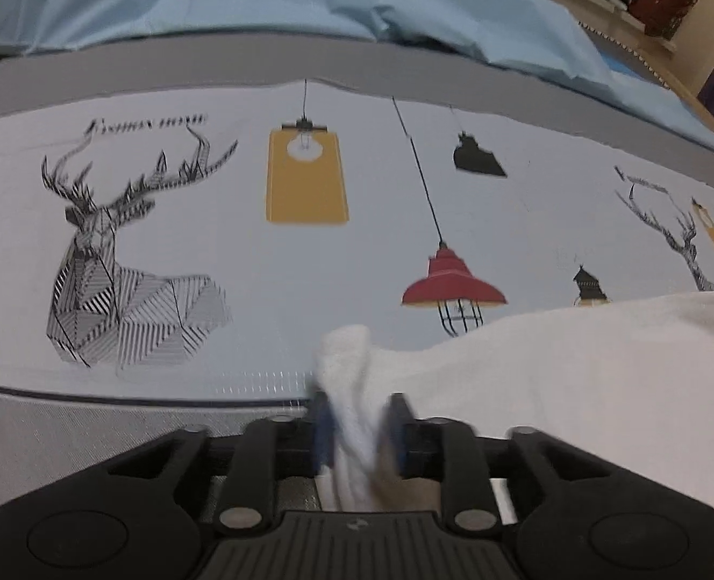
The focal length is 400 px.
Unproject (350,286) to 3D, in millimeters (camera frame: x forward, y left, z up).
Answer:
(261, 4, 2)

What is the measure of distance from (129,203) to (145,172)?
0.035 m

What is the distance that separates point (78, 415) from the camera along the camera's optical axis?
0.180 meters

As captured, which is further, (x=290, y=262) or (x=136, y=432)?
(x=290, y=262)

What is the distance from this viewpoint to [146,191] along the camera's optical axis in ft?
0.895

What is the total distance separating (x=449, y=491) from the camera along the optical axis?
6.9 centimetres

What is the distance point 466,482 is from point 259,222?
23.9 centimetres

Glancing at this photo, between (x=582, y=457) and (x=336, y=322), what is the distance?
0.596 ft

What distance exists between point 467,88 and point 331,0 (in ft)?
0.798

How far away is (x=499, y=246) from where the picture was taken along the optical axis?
310 mm

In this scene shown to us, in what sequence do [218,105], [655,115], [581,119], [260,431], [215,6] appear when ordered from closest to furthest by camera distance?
[260,431]
[218,105]
[215,6]
[581,119]
[655,115]

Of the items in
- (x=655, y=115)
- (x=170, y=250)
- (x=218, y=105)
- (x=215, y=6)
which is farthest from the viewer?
(x=655, y=115)

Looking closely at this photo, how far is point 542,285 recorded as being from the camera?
296mm

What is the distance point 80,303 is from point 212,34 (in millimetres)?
425

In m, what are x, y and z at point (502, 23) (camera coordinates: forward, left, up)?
(0.510, -0.232, 0.431)

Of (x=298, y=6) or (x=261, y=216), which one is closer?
(x=261, y=216)

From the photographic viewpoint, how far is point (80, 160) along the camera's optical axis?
0.280m

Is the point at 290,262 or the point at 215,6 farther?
the point at 215,6

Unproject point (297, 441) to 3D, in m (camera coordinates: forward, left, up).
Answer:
(0.097, 0.015, -0.039)

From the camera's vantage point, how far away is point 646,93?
2.255ft

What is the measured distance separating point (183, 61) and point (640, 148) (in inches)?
27.07

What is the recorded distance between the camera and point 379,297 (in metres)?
0.260

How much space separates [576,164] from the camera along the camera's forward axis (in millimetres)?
417
